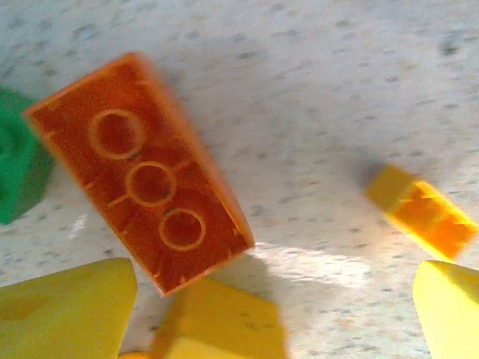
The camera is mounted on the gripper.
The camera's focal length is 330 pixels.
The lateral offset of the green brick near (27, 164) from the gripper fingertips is 2.6 in left.
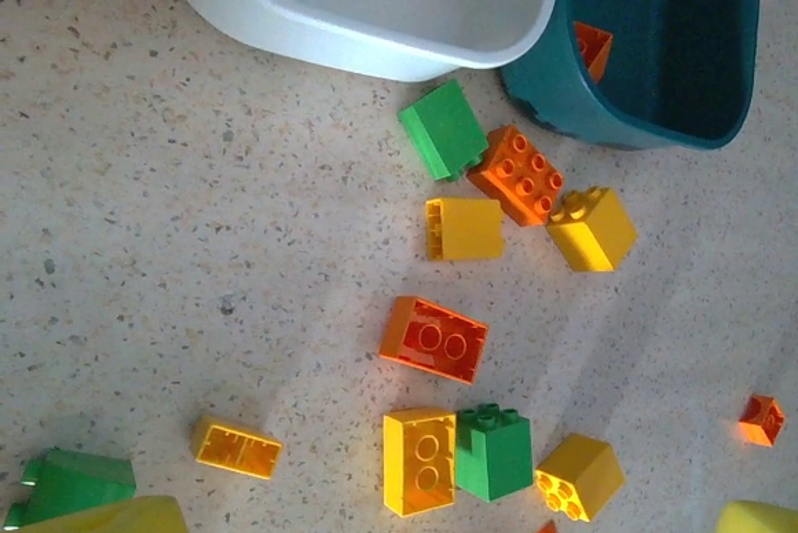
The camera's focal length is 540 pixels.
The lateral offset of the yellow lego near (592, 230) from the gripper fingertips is 3.2 in right.
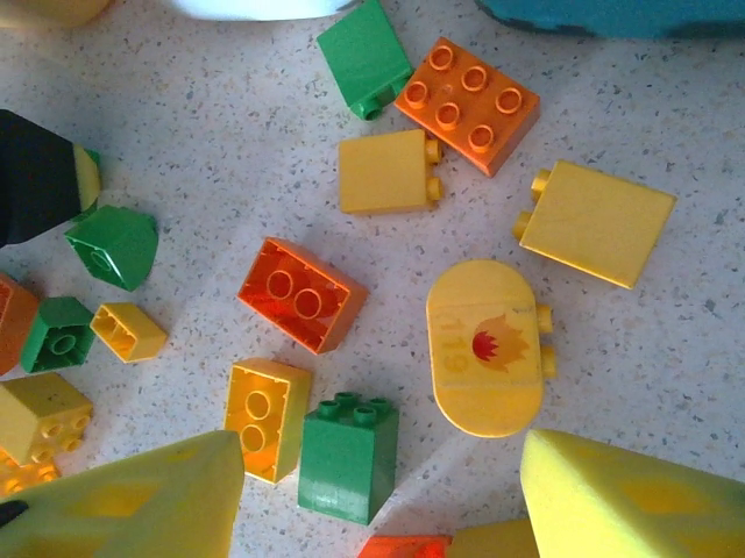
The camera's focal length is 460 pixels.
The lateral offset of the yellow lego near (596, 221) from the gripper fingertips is 2.8 in right.
